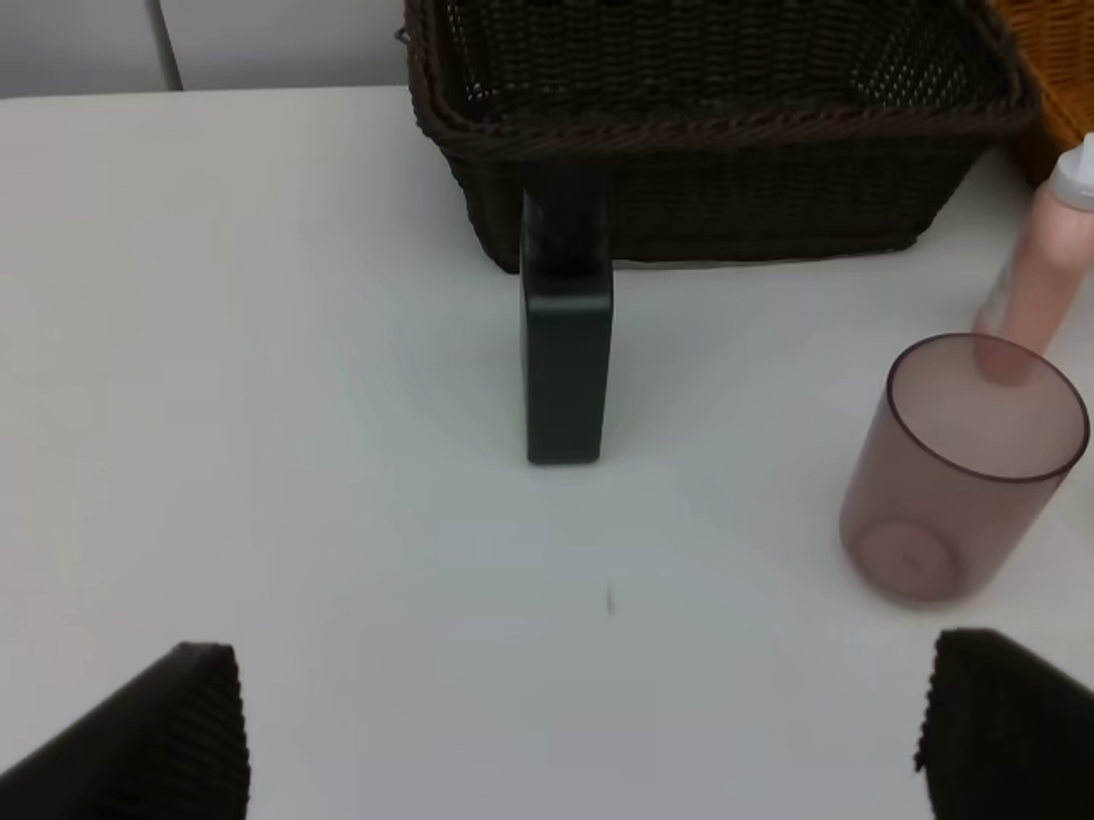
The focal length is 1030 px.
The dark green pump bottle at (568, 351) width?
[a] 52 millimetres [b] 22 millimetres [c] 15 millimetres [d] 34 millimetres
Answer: [d] 34 millimetres
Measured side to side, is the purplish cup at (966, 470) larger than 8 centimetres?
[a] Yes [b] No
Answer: [b] No
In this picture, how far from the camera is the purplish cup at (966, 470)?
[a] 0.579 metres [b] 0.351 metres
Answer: [b] 0.351 metres
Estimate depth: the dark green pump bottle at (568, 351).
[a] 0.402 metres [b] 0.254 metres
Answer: [a] 0.402 metres
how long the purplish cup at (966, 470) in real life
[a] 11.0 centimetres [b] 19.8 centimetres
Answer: [a] 11.0 centimetres
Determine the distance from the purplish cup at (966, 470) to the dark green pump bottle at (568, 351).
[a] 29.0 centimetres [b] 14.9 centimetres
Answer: [b] 14.9 centimetres
